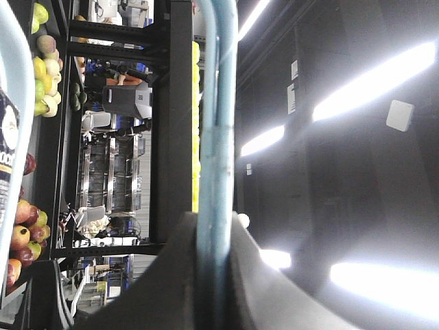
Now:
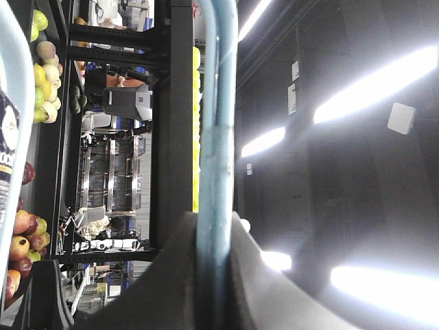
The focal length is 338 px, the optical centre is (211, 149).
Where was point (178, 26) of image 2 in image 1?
[178, 21]
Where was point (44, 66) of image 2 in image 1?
[45, 60]
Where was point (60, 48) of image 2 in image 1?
[60, 44]
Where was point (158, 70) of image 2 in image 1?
[157, 66]
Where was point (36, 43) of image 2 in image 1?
[36, 37]
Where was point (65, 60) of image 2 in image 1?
[65, 56]
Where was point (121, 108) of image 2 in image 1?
[120, 106]
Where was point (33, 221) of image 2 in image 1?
[33, 212]
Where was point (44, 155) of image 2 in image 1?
[44, 149]
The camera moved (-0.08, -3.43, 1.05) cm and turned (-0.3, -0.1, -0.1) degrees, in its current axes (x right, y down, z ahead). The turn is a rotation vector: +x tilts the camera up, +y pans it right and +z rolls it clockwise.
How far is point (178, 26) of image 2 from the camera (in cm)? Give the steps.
Same point in image 1: (178, 21)
Lens distortion: small
With the camera's turn undone = (178, 21) rotated by (0.3, 0.1, 0.1) degrees = (179, 19)
Parallax in y = 19 − 26 = -7 px, too small to triangulate
Depth ≈ 146.9 cm
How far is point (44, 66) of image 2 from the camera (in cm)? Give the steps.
Same point in image 1: (45, 60)
Lens distortion: small
With the camera's turn undone = (45, 60) rotated by (0.3, 0.1, 0.1) degrees = (46, 58)
Parallax in y = 58 − 66 = -8 px, too small to triangulate
Depth ≈ 135.7 cm
